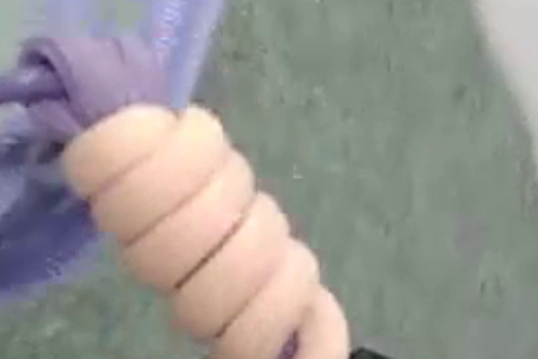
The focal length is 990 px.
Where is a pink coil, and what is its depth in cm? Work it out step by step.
Position in the image: (159, 175)
Edge pixels: (202, 339), (317, 261)
Size in the image = √((317 − 202)² + (339 − 261)²) = 139 px
Physical size ≈ 1.4 cm
Depth = focal length × physical size / size in the image = 990 × 1.4 / 139 = 10.0 cm
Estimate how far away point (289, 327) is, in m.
0.100
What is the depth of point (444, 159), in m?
0.533
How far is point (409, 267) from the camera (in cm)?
49.9
